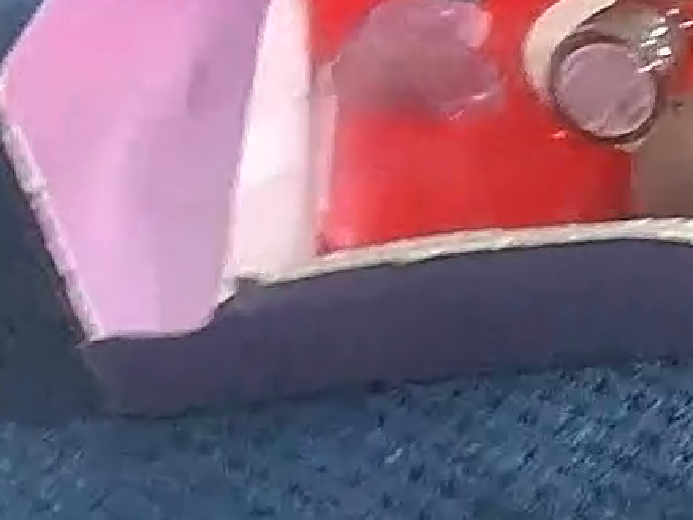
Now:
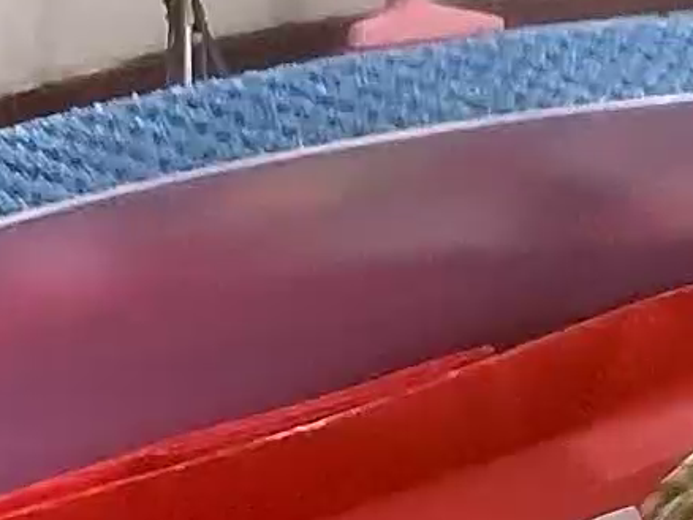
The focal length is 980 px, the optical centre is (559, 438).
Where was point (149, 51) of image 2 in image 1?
hidden
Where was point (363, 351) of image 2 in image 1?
out of view
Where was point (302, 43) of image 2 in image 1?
hidden
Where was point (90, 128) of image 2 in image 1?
out of view
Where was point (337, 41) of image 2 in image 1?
hidden
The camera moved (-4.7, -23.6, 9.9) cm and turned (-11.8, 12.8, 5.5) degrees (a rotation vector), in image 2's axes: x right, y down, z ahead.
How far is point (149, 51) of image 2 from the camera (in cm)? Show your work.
In image 1: hidden, so can't triangulate
Depth ≈ 114.4 cm
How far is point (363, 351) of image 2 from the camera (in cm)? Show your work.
In image 1: out of view, so can't triangulate
Depth ≈ 14.7 cm
